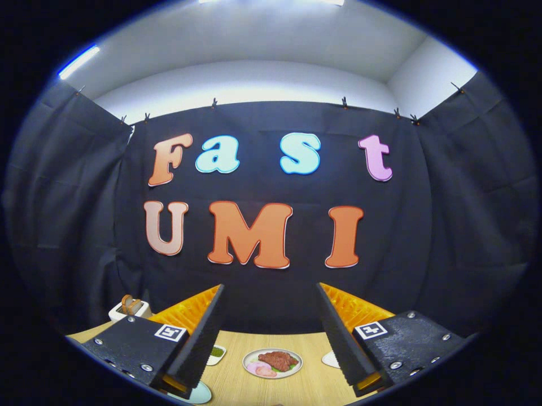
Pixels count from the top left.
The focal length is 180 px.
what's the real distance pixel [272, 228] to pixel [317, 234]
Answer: 18.2 centimeters
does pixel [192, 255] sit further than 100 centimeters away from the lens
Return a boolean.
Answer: false
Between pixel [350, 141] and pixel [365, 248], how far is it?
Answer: 56.7 centimeters
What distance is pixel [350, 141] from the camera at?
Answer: 77.5 centimeters
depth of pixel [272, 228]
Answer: 73.6 centimeters
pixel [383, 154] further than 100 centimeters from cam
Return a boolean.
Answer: false
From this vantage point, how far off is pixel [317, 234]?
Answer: 72.7 centimeters
